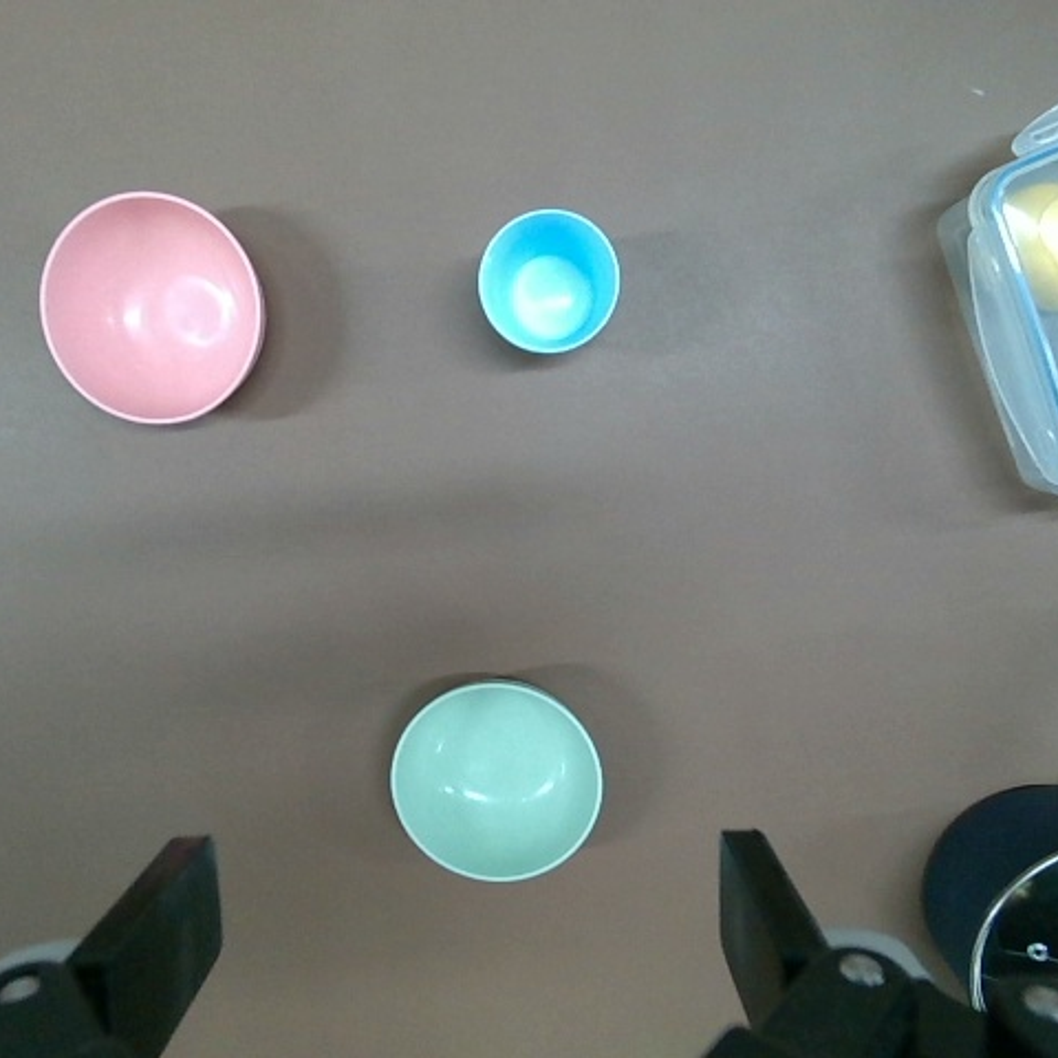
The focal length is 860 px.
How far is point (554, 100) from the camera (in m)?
0.522
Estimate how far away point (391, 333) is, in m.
0.550
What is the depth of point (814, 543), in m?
0.558
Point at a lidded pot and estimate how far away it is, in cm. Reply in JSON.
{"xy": [1052, 918], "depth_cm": 51.1}
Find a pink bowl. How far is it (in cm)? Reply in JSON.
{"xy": [155, 307], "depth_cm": 54.1}
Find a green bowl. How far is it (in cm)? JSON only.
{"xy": [494, 783], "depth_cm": 59.0}
